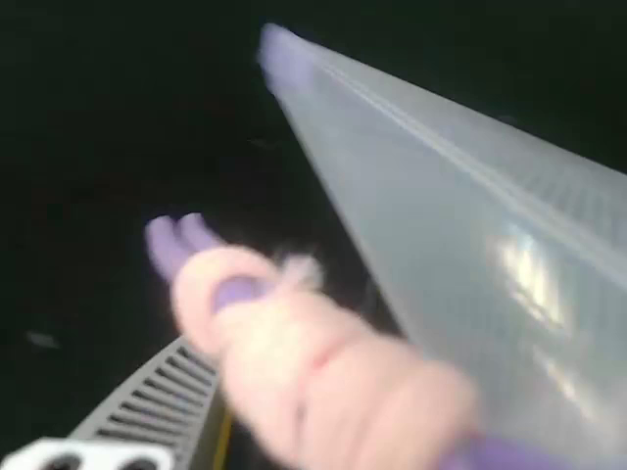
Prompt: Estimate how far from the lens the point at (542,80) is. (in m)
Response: 0.279

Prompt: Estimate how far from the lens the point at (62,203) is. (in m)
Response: 0.237

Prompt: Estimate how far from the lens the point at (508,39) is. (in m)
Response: 0.300

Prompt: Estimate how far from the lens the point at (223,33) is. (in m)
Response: 0.313

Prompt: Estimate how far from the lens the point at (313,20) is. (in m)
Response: 0.319

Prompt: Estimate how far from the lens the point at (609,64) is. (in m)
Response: 0.284

